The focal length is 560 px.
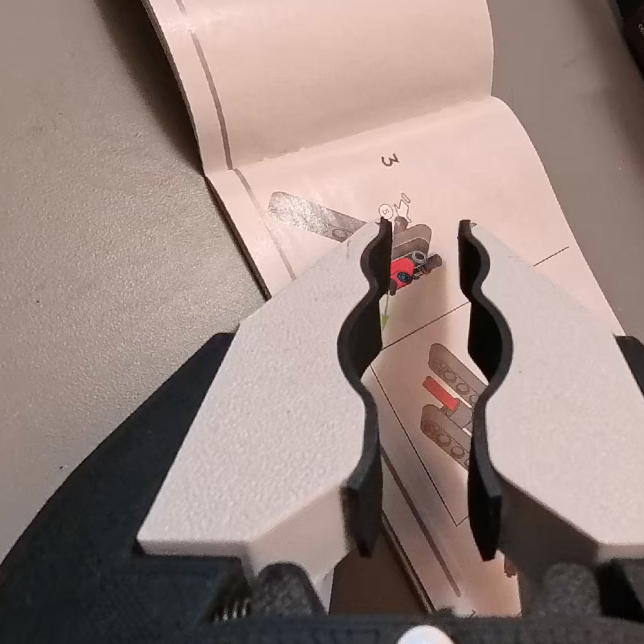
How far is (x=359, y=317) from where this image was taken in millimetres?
100

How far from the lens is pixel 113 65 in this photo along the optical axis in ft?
0.484

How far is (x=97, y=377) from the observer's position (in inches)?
5.19

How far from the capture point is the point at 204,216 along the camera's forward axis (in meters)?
0.146

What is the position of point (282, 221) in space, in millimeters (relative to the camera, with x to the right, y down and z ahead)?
(-8, -28, 148)

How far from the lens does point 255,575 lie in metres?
0.069

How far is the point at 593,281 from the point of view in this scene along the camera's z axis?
0.578ft

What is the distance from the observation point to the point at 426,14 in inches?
6.19

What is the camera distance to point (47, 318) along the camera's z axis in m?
0.132

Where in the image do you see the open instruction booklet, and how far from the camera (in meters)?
(322,14), 0.145 meters

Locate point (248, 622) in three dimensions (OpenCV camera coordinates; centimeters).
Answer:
(-0.6, 2.8, 5.7)
